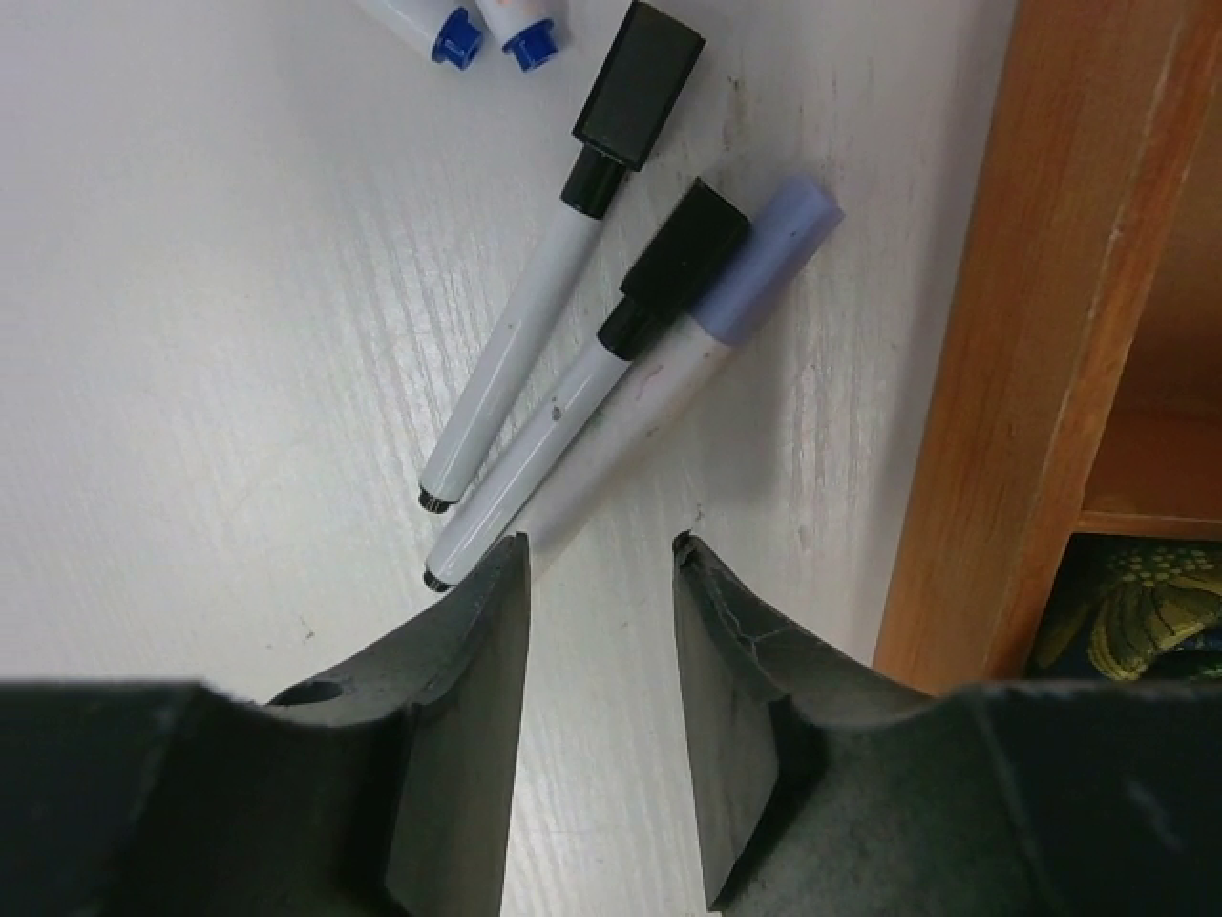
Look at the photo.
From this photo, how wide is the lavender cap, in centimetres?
1.1
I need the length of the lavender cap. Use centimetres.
3.1
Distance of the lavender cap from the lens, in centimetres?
13.0
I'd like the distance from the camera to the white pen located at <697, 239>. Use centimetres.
13.1
